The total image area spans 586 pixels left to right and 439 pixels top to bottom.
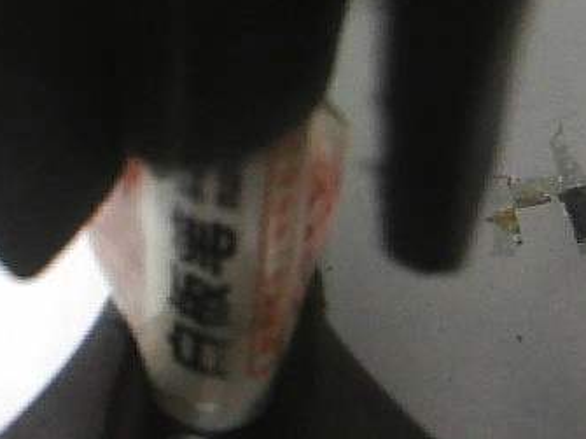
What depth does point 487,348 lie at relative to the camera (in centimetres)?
103.0

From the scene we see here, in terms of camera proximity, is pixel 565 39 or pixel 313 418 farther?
pixel 565 39

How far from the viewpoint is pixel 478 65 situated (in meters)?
0.130

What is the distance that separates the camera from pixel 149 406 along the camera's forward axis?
0.098 m

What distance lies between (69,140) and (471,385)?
1000 mm

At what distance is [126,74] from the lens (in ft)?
0.243

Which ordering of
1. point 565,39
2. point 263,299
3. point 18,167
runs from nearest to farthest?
point 18,167 → point 263,299 → point 565,39

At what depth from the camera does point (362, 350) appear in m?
1.075

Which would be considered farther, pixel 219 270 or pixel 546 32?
pixel 546 32

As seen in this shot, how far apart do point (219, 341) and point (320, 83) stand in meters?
0.030

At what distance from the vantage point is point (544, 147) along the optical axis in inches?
41.63

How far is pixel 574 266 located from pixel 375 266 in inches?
8.98

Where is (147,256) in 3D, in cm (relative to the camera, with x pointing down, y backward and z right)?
(0.4, -8.8, -1.5)

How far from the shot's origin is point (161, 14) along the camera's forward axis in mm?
70

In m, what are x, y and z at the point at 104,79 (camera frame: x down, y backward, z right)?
(-0.012, -0.070, -0.016)

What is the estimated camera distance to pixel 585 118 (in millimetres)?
1050

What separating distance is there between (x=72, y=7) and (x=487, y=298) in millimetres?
1015

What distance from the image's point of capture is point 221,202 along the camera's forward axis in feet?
0.269

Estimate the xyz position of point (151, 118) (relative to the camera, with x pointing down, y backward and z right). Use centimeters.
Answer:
(-0.9, -7.7, -1.3)

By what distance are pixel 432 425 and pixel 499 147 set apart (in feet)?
1.119

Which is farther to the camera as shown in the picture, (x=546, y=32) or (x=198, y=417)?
(x=546, y=32)

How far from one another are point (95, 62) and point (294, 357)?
4.8 centimetres

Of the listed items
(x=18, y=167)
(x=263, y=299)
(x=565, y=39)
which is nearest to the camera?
(x=18, y=167)
